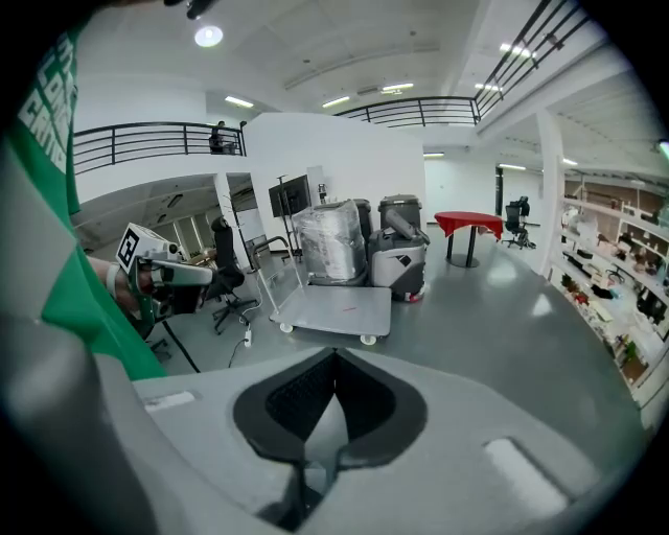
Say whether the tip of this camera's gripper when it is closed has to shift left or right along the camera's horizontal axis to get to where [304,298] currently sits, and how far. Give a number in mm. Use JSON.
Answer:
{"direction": "left", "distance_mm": 291}

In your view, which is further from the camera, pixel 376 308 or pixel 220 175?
pixel 220 175

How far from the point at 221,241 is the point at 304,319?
1.358m

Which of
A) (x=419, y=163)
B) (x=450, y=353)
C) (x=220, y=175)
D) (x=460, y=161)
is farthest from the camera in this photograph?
(x=460, y=161)

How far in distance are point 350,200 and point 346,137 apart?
5.977 feet

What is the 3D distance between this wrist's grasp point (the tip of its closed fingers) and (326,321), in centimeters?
122.0

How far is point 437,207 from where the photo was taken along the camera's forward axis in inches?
171.93

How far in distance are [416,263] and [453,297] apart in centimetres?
66.5

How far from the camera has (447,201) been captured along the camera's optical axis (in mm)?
4145

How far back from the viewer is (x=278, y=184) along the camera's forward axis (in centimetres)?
334.9

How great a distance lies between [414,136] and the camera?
1.991 meters

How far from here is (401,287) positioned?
150.9 centimetres

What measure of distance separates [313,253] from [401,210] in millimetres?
1266

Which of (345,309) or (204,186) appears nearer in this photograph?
(345,309)

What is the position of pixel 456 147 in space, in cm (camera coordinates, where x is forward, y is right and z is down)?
(333.5, 373.0, -371.6)

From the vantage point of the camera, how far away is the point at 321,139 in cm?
255.4

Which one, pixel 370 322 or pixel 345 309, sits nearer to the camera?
pixel 370 322

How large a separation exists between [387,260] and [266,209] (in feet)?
11.830

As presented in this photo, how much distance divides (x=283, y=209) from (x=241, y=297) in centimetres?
196.4

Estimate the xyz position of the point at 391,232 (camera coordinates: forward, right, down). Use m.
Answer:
(1.607, 0.624, -0.406)

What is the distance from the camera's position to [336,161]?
265.6 cm

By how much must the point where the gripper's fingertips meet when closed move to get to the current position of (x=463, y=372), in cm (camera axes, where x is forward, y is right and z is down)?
(66.6, 88.7, 63.7)

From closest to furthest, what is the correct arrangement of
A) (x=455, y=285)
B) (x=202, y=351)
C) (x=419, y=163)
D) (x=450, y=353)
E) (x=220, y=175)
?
1. (x=450, y=353)
2. (x=202, y=351)
3. (x=455, y=285)
4. (x=419, y=163)
5. (x=220, y=175)

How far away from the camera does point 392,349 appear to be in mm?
1102

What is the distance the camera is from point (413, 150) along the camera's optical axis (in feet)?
6.897

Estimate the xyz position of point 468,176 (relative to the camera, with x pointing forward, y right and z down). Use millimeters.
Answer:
(3547, 4184, -2913)

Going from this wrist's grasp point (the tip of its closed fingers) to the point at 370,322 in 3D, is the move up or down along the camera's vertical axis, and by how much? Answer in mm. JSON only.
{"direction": "down", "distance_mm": 349}
